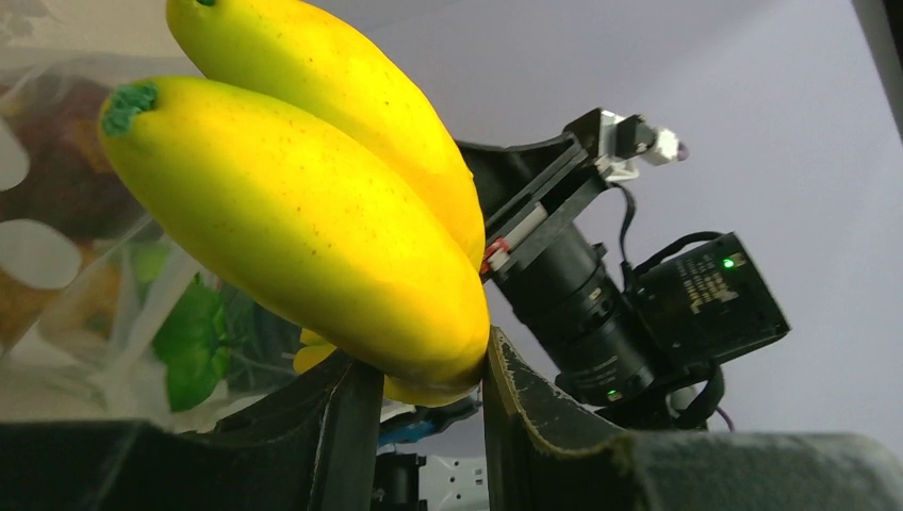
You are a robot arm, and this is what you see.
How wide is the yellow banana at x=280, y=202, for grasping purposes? Probably around 3.2cm.
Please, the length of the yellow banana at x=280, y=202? Maybe 8.5cm.
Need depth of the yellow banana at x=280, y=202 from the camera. Somewhere near 6.8cm.
